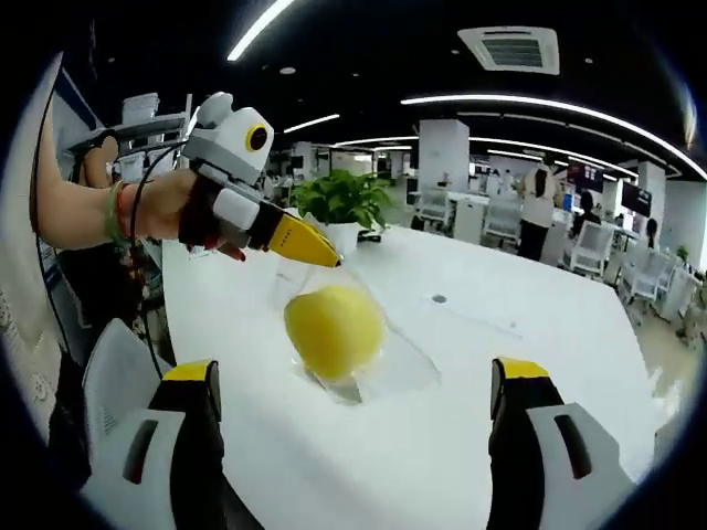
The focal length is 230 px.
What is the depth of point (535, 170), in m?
1.892
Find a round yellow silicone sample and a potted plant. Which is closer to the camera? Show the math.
Round yellow silicone sample: at (335, 326), depth ≈ 16.0 cm
Potted plant: at (345, 201), depth ≈ 78.3 cm
Compare the depths: 16.0 < 78.3
Closer to the camera: round yellow silicone sample
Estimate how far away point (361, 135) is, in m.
5.249
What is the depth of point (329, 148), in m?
5.551
